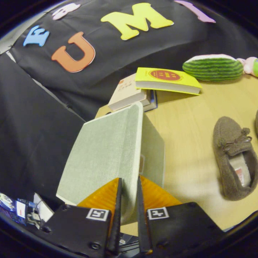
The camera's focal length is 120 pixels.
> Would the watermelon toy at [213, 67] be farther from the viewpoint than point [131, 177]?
yes
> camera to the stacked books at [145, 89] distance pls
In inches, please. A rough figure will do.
Roughly 18 inches from the viewpoint.
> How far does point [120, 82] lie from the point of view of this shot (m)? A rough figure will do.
That's 0.64 meters.
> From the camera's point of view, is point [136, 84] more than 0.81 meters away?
no
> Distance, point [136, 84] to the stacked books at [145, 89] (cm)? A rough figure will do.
It's about 6 centimeters.
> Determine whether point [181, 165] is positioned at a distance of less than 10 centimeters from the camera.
no
